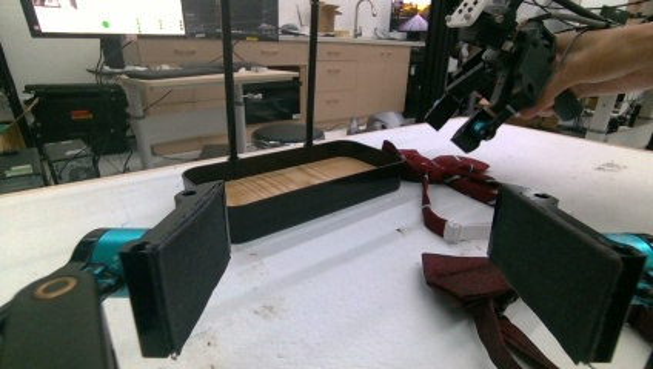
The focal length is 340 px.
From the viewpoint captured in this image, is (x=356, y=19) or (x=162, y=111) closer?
(x=162, y=111)

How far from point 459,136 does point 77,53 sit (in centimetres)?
300.5

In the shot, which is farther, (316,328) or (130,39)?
(130,39)

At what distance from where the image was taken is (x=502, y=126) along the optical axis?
2.079ft

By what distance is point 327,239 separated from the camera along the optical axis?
9.92 inches

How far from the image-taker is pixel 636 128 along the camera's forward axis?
2.139m

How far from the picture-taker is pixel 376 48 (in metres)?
3.281

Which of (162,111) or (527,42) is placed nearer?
(527,42)

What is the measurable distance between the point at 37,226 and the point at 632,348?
1.279 ft

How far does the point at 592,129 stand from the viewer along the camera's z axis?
1763mm

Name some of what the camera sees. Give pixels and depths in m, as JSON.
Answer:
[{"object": "tray", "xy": [308, 188], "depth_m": 0.264}]

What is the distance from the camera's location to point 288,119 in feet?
10.288

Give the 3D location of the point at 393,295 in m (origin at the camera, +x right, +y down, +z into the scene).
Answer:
(0.039, 0.065, 0.196)

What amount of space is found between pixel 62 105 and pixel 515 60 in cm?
273.1

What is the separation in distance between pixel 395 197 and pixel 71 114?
267.0 centimetres

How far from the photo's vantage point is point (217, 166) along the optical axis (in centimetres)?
31.4

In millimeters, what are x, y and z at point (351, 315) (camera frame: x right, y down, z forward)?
(13, 71, 181)

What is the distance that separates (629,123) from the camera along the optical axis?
93.41 inches
